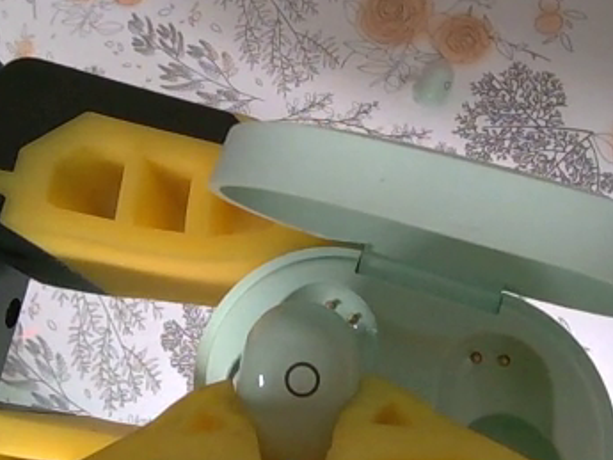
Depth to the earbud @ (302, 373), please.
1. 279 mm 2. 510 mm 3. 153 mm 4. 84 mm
4. 84 mm
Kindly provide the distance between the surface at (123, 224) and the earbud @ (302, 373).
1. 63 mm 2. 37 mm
2. 37 mm
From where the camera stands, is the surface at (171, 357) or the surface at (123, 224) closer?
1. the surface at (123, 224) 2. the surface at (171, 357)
1. the surface at (123, 224)
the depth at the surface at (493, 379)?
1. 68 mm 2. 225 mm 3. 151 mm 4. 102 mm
4. 102 mm
